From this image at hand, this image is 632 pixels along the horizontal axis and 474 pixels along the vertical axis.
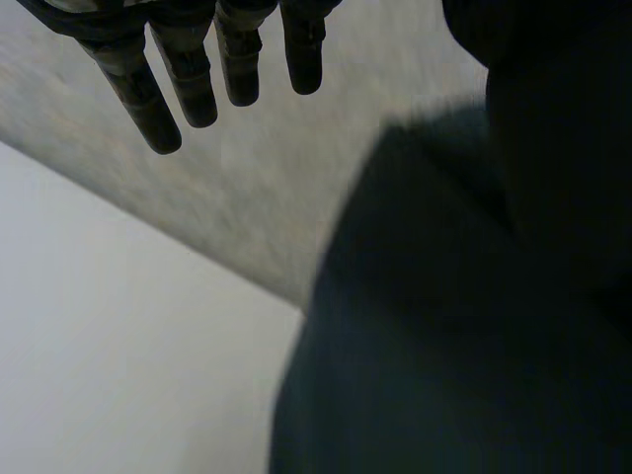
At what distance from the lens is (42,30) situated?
45.1 cm

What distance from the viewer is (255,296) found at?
1.644 feet

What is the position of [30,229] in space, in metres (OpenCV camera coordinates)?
(-0.335, -0.013, 0.448)

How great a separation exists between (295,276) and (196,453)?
23.7 cm

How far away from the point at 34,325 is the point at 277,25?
0.433m

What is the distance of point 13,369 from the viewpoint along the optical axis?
1.292 feet

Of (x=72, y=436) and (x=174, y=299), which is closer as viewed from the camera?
(x=72, y=436)

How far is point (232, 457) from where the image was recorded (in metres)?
0.431

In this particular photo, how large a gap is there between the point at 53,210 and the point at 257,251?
0.823 ft

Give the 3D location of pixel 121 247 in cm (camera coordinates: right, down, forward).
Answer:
(-24.1, 0.9, 47.7)

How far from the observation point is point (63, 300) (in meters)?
0.431

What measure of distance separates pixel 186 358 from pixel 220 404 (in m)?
0.066

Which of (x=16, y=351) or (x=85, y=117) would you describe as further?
(x=85, y=117)

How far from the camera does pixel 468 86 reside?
470 mm

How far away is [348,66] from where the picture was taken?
18.25 inches

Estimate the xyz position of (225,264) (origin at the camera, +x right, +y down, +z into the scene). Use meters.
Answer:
(-0.123, 0.032, 0.521)

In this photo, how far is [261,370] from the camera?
1.555ft

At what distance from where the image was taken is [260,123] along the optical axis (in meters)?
0.478

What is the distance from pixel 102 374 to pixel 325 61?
43.8 centimetres

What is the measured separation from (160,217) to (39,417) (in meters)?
0.251
